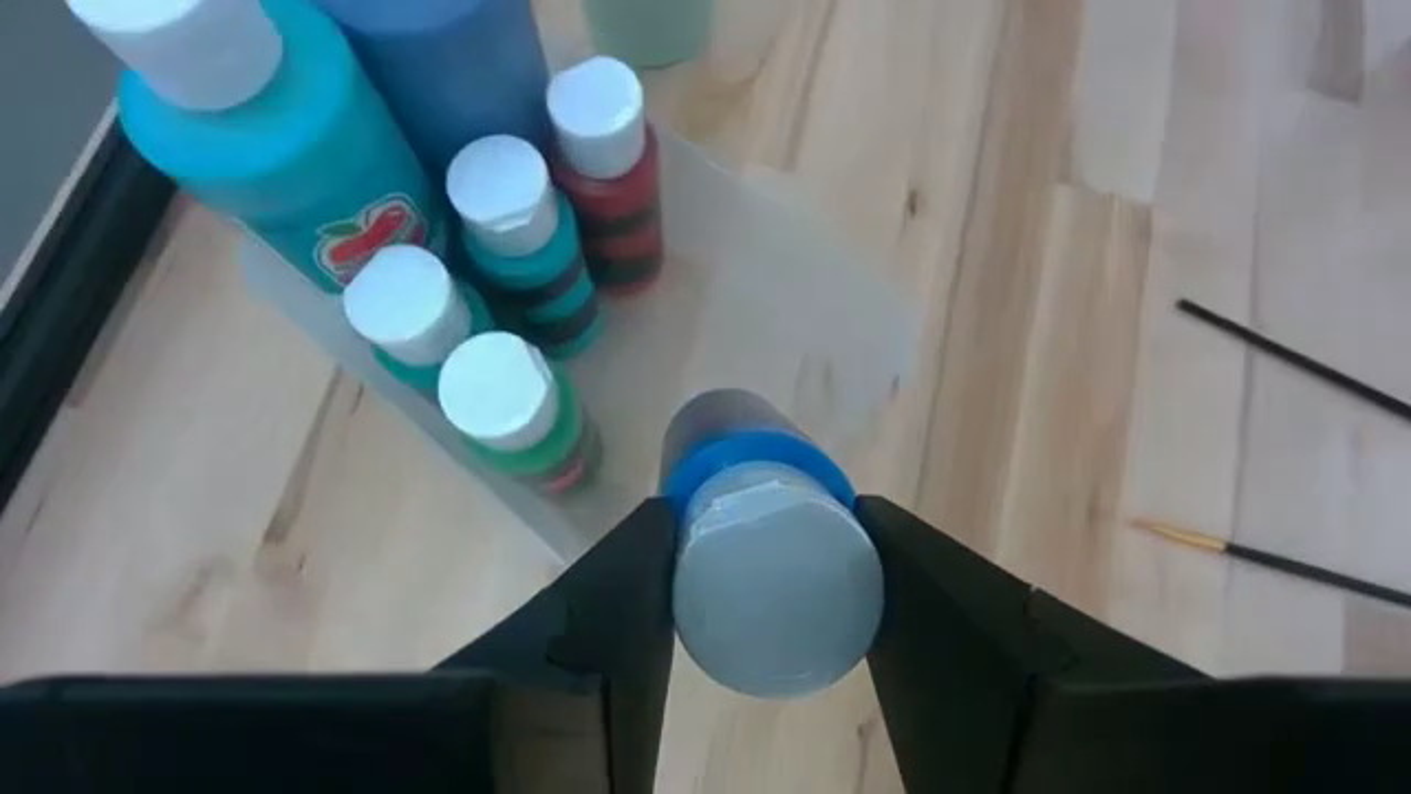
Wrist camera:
<question>For a two-finger grasp, how wide is the blue bottle seen at x=516, y=212, in centimetres? A rough figure will do. Reply in plain English.</question>
<answer>3 centimetres wide.</answer>
<question>Please tell me the depth of the blue bottle seen at x=516, y=212 as seen from the camera. Answer in centimetres. A rough figure will do. Reply in plain English.</question>
<answer>I'd estimate 19 centimetres.</answer>
<question>Does the width of the cap seen at x=596, y=89 exceed 1 centimetre? Reply YES or NO.</question>
<answer>YES.</answer>
